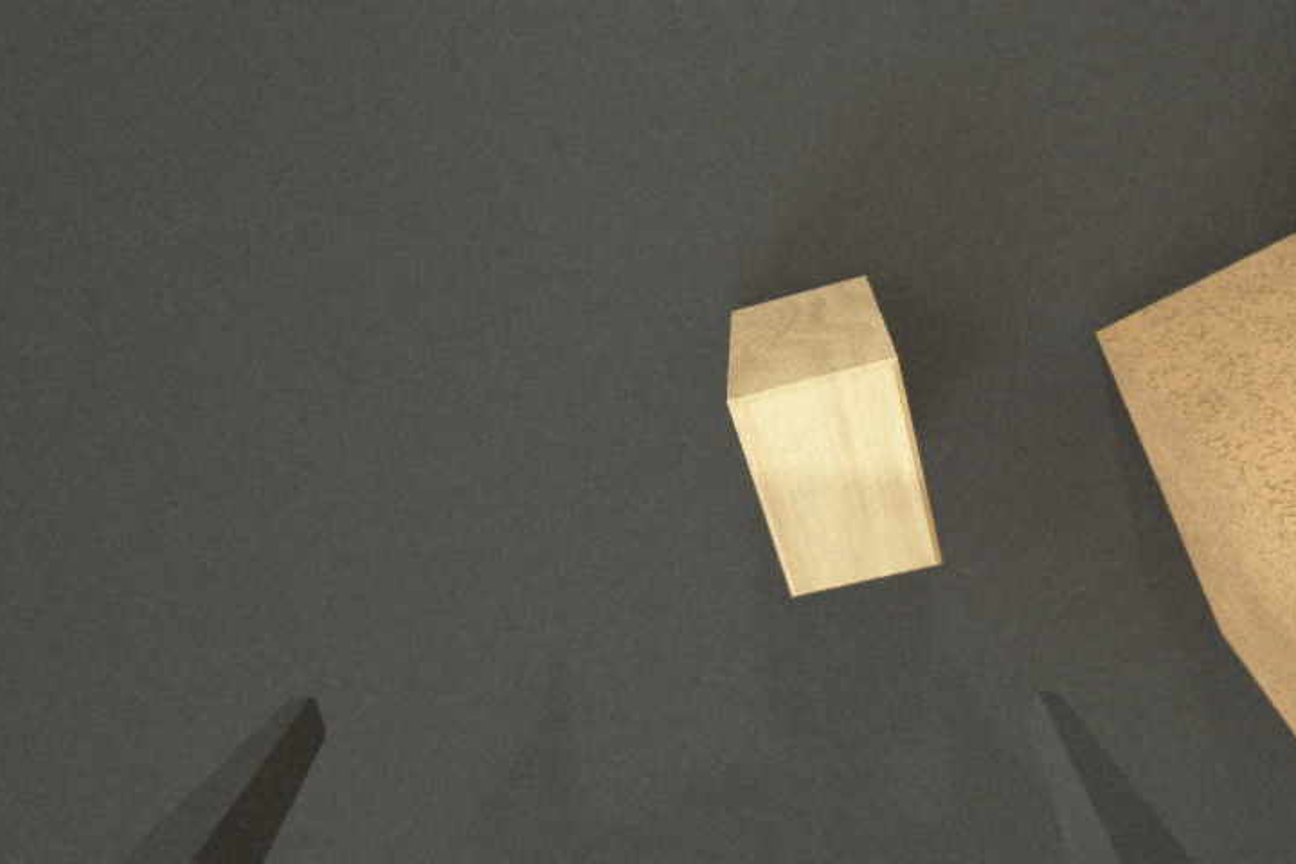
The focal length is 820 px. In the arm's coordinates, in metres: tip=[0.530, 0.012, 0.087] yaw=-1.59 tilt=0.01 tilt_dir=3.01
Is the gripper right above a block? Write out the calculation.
Block: at (830, 438)
Going straight down, the gripper lands at: (714, 339)
Error right in the image ≈ 0.026 m
Error up in the image ≈ 0.000 m
Image right, in the arm's axes = (cos(yaw), sin(yaw)) = (cos(-1.59), sin(-1.59)) = (-0.019, -1.000)
Image up, in the arm's axes = (-sin(yaw), cos(yaw)) = (1.000, -0.019)
Move = error right * image right + error up * image up = 0.026 * (-0.019, -1.000) + 0.000 * (1.000, -0.019) = (0.000, -0.026) m
Goal = tip + move = (0.530, 0.012) + (0.000, -0.026) = (0.530, -0.014) m
Length of the move = sqrt(0.000^2 + (-0.026)^2) = 0.026 m
Lined up (within 0.02 m)? 0.026 >= 0.02, so no
